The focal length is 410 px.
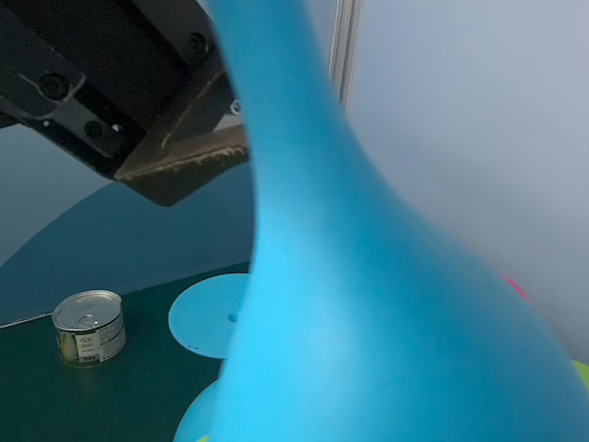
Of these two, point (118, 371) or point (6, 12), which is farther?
point (118, 371)

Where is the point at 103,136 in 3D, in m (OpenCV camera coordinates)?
(-0.062, -0.028, 0.164)

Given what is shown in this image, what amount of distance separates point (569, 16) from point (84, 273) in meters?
0.813

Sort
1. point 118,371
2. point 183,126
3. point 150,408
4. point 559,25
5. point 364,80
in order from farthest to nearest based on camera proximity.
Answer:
point 364,80, point 118,371, point 150,408, point 559,25, point 183,126

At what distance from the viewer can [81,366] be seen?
0.639 m

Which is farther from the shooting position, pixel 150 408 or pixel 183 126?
pixel 150 408

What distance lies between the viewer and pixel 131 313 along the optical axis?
2.394 ft

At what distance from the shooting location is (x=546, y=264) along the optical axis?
0.494 metres

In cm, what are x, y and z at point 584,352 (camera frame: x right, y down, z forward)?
(38.3, 16.6, 46.5)

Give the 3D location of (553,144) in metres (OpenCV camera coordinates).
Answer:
(0.332, -0.094, 0.460)

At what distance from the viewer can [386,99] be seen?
0.727 m

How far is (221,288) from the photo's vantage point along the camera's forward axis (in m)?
0.298

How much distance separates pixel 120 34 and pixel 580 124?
0.486 meters

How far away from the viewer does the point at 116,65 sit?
0.519ft

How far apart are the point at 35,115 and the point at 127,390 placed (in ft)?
1.757

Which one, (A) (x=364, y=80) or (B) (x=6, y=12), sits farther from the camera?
(A) (x=364, y=80)

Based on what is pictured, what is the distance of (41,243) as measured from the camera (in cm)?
74.3

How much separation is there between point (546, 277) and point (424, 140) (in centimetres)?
28.9

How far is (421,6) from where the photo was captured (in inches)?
24.42

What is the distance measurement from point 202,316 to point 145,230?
561mm

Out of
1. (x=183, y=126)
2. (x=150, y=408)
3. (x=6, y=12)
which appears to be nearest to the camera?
(x=6, y=12)

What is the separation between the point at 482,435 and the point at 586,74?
518mm

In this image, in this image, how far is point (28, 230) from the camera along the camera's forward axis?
728 millimetres
